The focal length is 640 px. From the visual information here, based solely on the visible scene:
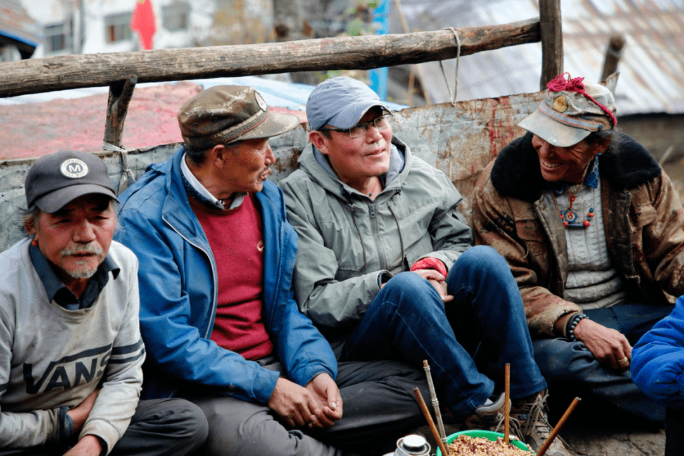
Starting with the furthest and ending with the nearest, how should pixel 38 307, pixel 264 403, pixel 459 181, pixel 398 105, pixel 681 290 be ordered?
pixel 398 105
pixel 459 181
pixel 681 290
pixel 264 403
pixel 38 307

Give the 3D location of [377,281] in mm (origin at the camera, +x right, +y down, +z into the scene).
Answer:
(153, 232, 2799)

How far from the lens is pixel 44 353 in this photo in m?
2.06

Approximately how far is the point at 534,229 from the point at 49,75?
2.35 m

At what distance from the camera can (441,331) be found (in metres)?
2.60

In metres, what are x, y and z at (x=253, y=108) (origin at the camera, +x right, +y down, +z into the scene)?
(-0.37, -0.50, 2.65)

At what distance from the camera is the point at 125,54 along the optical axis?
9.80 ft

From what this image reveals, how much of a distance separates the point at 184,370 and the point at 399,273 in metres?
1.03

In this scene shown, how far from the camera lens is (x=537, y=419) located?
2701 millimetres

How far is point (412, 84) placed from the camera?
955 cm

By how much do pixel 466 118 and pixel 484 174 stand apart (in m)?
0.63

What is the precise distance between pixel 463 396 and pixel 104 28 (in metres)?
18.8

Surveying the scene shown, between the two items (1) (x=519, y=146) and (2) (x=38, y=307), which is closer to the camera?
(2) (x=38, y=307)

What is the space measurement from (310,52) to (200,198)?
1.19 metres

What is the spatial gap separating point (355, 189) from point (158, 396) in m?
1.29

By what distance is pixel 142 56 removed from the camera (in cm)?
302

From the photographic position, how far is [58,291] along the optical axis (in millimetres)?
2047

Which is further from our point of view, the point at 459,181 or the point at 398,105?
the point at 398,105

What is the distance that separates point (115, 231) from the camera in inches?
98.0

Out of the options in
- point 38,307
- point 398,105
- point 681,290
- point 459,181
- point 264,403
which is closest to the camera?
point 38,307

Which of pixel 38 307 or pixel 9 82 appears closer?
pixel 38 307

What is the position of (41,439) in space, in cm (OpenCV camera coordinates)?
(-98, 69, 209)

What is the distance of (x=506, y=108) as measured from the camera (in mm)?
3885
